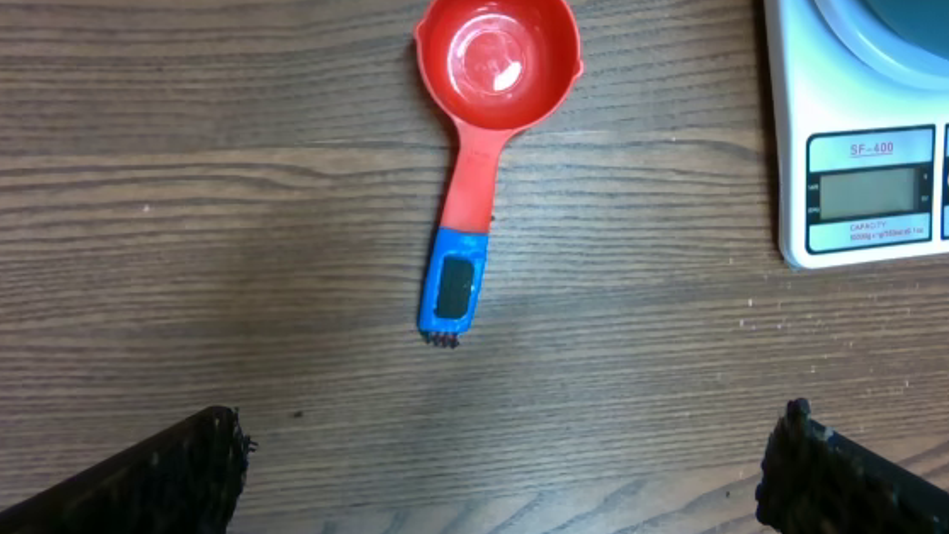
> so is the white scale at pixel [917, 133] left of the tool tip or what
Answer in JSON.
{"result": false}
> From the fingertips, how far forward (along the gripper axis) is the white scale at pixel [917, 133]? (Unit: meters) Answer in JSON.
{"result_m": 0.184}
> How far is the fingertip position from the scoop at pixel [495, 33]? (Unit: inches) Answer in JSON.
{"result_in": 7.6}
